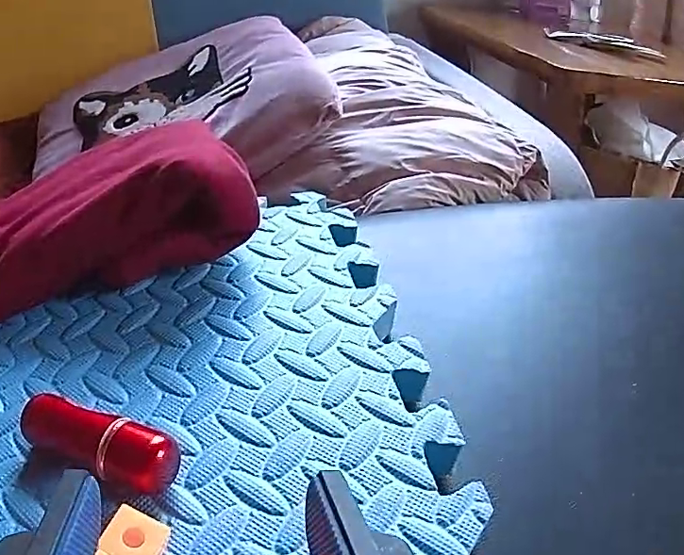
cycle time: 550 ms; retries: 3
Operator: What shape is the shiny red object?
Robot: A cylinder with rounded ends
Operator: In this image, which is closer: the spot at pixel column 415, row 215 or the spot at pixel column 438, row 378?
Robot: spot at pixel column 438, row 378
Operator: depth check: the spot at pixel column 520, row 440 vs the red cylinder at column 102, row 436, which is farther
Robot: spot at pixel column 520, row 440
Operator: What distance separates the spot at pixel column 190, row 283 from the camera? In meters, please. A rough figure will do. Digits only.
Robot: 0.33
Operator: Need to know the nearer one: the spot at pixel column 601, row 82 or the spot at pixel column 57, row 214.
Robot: spot at pixel column 57, row 214
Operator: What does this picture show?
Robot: A gripper is over a blue textured foam mat holding a shiny red cylinder, an orange block and dark red fabric, with a bed and a wooden table in the background.
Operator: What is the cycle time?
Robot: 550 ms
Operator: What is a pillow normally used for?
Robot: It is used to support the head while resting or sleeping.
